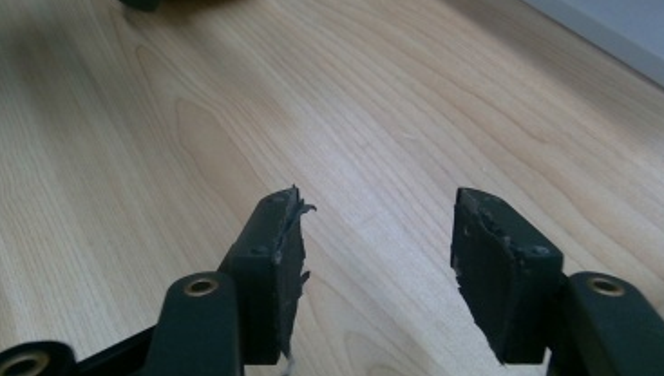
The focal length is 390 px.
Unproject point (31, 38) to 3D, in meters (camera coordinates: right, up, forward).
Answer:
(-0.197, 0.098, 0.267)

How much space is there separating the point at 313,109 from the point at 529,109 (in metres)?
0.111

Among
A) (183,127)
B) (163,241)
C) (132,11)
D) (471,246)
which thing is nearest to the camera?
(471,246)

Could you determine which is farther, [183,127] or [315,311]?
[183,127]

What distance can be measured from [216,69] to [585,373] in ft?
0.747

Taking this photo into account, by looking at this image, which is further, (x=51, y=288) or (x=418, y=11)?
(x=418, y=11)

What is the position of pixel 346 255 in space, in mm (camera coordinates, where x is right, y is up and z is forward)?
(6, -29, 169)

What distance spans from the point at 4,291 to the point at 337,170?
0.158m

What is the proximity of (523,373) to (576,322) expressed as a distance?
0.309 feet

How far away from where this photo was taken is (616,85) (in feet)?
0.653

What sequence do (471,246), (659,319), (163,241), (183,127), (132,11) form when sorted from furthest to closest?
(132,11), (183,127), (163,241), (471,246), (659,319)

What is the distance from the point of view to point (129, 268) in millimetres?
177

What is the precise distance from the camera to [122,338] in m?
0.162

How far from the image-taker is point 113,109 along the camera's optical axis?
0.745ft

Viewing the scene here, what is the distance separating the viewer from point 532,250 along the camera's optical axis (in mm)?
70

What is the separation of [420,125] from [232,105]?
0.335 ft

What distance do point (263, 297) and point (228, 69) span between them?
18.8 centimetres

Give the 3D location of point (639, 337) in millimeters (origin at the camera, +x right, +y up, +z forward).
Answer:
(45, -22, 55)

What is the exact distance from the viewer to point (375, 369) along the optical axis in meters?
0.145

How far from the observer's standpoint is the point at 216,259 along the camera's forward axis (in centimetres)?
17.4

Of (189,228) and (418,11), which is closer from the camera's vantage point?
(189,228)

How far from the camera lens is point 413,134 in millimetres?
197

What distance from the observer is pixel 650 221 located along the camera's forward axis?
0.530 feet
